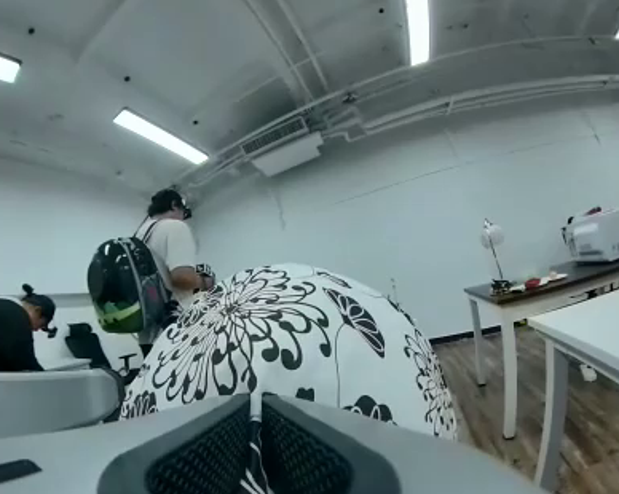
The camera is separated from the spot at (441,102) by 2.59 m.
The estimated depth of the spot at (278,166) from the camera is 3.40 m.
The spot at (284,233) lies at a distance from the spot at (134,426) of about 3.59 m.
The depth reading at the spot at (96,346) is 1.86 m.
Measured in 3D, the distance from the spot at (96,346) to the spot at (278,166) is 3.33 m.
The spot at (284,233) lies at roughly 3.63 m from the camera.
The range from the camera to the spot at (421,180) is 3.16 m.
